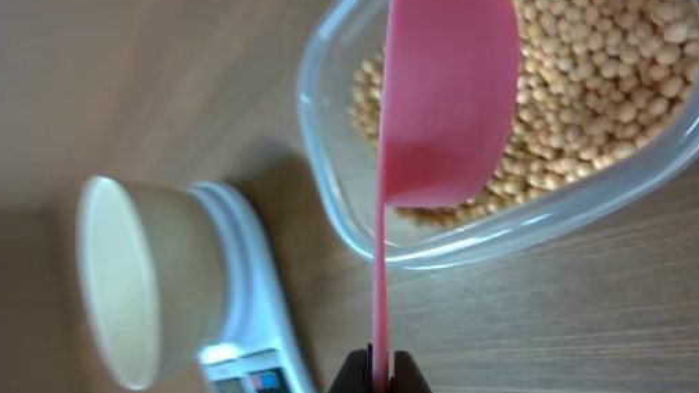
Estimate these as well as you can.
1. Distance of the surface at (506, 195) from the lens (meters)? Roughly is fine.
0.18 m.
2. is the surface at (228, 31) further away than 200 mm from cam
Yes.
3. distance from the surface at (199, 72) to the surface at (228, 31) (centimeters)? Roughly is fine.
7 cm.
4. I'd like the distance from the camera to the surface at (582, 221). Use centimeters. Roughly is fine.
13 cm.
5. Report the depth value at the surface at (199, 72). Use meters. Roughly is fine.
0.45 m.
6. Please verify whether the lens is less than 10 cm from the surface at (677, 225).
No.
